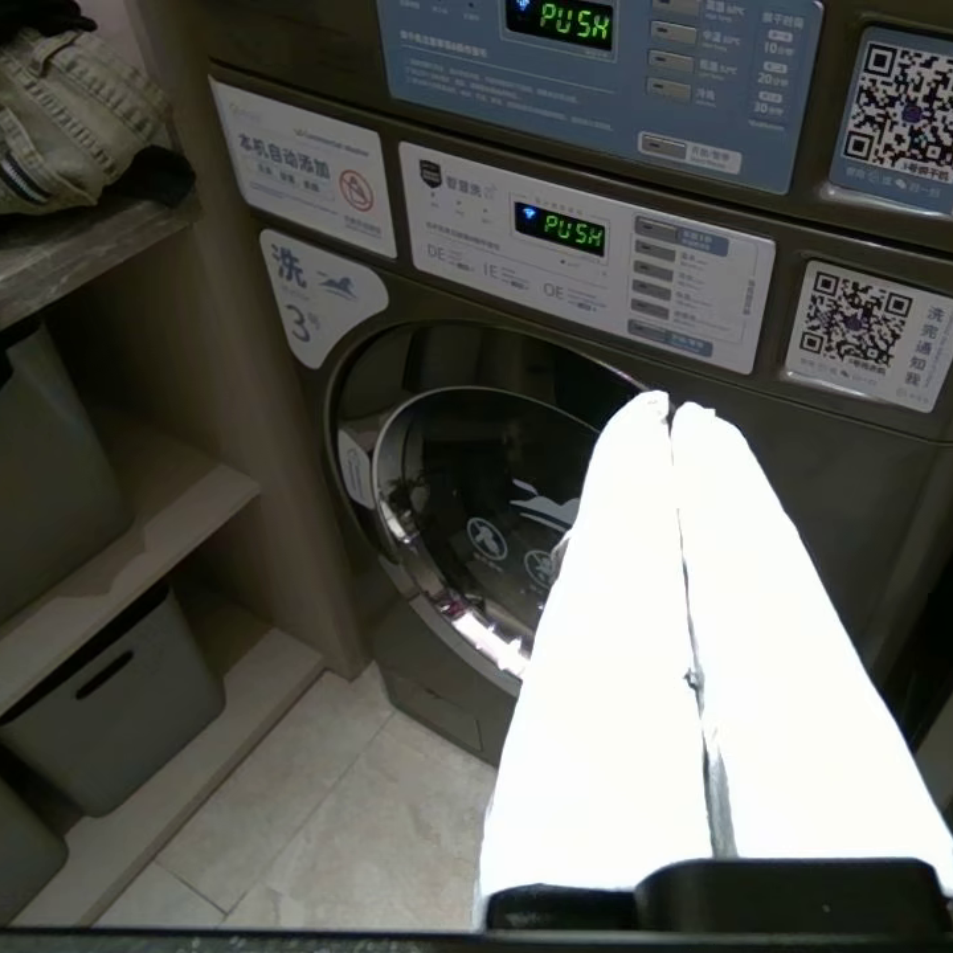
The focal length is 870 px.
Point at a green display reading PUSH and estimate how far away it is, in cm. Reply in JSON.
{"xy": [539, 223], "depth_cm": 60.8}
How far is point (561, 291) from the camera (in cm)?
63.9
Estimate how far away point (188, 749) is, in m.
1.322
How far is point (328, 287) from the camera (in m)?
0.781
